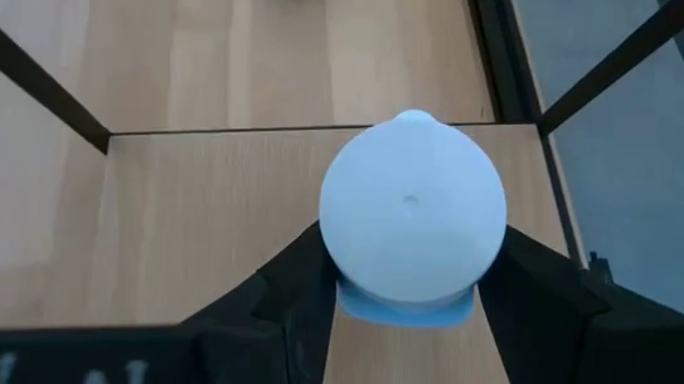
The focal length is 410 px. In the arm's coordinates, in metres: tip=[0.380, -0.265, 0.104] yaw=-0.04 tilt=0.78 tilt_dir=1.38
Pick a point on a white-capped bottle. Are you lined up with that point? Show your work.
White-capped bottle: pixel (412, 218)
Where the gripper would land if it went straight down: (409, 239)
Error right in the picture ≈ -0.006 m
Error up in the picture ≈ -0.002 m
Picture right, in the arm's axes = (cos(yaw), sin(yaw)) = (cos(-0.04), sin(-0.04)) = (0.999, -0.040)
Picture up, in the arm's axes = (-sin(yaw), cos(yaw)) = (0.040, 0.999)
Move = error right * picture right + error up * picture up = -0.006 * (0.999, -0.040) + (-0.002) * (0.040, 0.999) = (-0.006, -0.002) m
Target = tip + move = (0.380, -0.265) + (-0.006, -0.002) = (0.374, -0.267) m
Distance to move = sqrt((-0.006)^2 + (-0.002)^2) = 0.006 m
Lined up (within 0.02 m)? 0.006 < 0.02, so yes
